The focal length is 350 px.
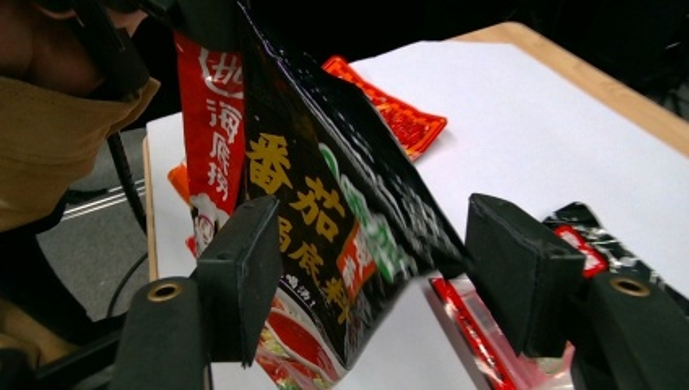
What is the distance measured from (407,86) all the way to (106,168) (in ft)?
4.49

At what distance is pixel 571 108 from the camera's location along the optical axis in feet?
1.32

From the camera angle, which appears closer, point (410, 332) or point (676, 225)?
point (410, 332)

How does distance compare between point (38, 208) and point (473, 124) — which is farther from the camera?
point (473, 124)

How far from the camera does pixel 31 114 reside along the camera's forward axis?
0.19m

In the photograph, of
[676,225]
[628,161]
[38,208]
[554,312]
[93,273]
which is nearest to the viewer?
[554,312]

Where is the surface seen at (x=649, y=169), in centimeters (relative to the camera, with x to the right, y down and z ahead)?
(29.7, -2.6, 33.9)

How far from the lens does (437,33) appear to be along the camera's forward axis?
132.8 cm

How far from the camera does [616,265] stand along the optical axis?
0.880 ft

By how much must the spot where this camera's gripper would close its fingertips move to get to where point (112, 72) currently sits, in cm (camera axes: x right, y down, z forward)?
(-14.2, -8.0, 9.0)

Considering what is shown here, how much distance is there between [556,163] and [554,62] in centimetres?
21.7

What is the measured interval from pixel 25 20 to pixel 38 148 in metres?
0.07

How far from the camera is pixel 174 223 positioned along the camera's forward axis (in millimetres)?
342

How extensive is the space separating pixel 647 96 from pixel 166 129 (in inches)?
68.18

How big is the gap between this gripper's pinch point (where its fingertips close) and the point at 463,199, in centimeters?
24.6

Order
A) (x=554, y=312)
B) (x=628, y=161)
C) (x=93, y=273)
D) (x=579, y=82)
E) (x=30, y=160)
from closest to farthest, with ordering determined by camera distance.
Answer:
(x=554, y=312), (x=30, y=160), (x=628, y=161), (x=579, y=82), (x=93, y=273)

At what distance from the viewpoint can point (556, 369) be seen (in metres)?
0.23

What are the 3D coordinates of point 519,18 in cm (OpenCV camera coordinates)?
(67.5, -68.1, 134.1)

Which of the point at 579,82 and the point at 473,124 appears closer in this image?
the point at 473,124

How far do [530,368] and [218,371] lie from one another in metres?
0.21

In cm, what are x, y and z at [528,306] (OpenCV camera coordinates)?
(3.8, 2.2, 7.1)

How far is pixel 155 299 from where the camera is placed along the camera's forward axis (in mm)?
62

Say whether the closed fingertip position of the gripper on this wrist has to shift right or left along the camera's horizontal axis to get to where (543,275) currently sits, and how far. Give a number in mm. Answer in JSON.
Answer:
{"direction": "right", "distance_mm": 30}

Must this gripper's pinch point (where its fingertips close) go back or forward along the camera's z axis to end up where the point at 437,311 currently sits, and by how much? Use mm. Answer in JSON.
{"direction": "forward", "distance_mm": 158}

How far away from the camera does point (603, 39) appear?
4.249ft

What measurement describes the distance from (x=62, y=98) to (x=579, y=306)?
248 mm

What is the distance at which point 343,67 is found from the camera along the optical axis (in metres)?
0.46
